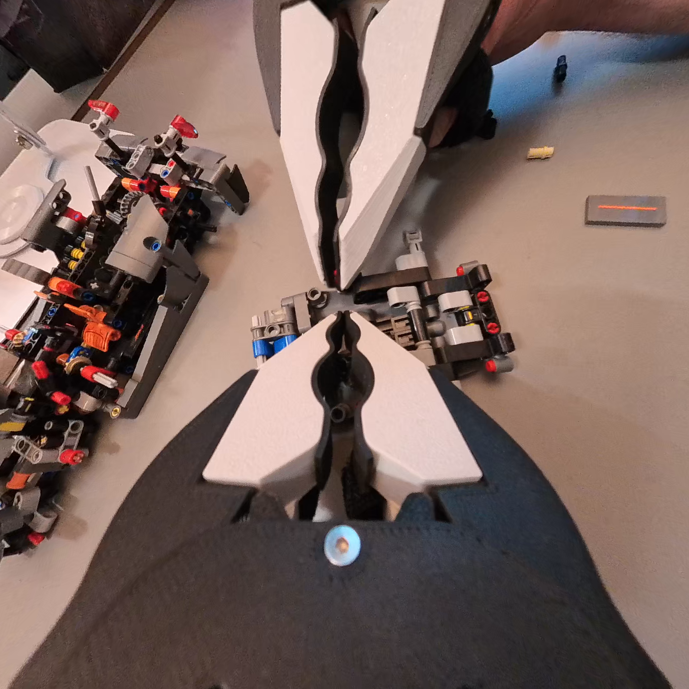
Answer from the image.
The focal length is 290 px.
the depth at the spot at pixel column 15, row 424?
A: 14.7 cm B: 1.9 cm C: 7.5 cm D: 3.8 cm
A
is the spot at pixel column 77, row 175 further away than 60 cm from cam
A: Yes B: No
B
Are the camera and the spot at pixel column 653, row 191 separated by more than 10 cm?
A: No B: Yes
B
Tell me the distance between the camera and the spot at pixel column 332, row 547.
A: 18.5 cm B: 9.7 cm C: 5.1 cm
C
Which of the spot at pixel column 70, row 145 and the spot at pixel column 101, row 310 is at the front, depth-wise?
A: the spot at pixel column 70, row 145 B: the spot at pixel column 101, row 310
B
